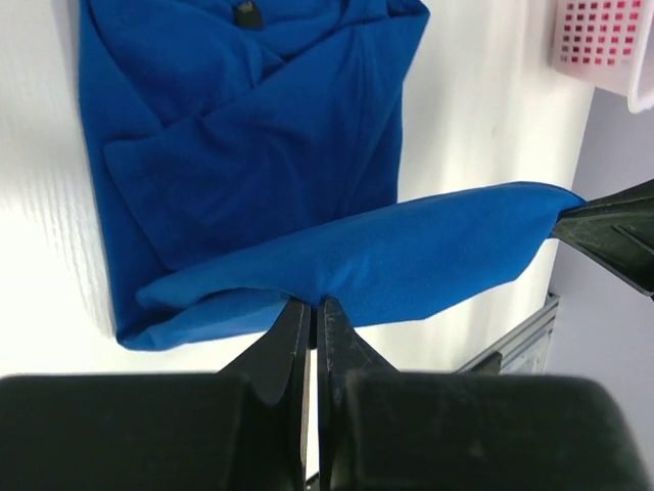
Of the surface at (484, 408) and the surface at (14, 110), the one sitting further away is the surface at (14, 110).
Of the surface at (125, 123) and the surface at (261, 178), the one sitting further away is the surface at (261, 178).
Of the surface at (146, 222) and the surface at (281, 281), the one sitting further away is the surface at (146, 222).
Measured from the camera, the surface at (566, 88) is 22.7 inches away.
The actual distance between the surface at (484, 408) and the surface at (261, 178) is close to 10.7 inches.
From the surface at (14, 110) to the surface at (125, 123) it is 1.9 inches.
